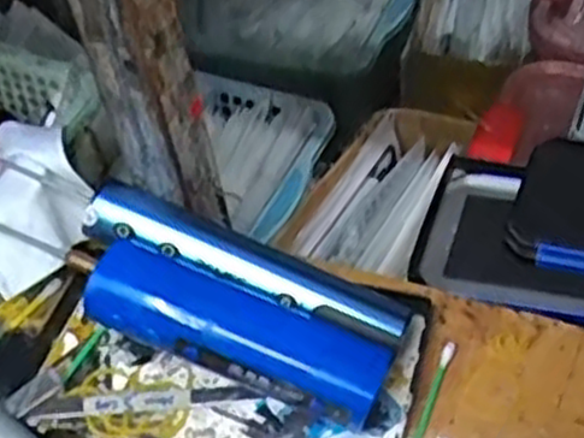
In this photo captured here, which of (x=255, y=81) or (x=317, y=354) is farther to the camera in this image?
(x=255, y=81)

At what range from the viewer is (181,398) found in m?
0.422

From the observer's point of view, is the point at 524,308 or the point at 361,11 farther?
the point at 361,11

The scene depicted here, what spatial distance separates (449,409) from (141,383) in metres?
0.144

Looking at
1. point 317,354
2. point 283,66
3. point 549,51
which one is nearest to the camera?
point 317,354

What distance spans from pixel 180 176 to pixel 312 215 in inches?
7.43

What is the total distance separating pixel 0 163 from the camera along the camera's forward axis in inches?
17.18

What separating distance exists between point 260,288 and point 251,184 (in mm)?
250

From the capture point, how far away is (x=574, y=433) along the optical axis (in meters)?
0.388

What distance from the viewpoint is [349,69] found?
2.325 ft

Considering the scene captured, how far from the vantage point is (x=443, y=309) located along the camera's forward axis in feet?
1.448

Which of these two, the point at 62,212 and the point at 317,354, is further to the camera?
the point at 62,212

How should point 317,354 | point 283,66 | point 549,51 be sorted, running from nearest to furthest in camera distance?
point 317,354
point 549,51
point 283,66

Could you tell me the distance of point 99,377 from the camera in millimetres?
437

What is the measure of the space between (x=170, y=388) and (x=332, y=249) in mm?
195

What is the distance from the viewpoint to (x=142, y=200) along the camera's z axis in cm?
42.3

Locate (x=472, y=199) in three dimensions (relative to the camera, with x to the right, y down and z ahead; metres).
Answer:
(0.102, -0.011, 0.503)

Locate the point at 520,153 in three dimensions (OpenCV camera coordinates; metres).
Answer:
(0.135, -0.039, 0.519)

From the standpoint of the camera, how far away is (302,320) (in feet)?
1.308

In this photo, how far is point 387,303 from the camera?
41.4 centimetres

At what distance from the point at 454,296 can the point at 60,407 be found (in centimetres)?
19.0

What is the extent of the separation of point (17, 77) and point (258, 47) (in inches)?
10.08

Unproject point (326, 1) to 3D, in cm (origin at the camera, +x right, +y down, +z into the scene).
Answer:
(3.0, -18.3, 76.1)
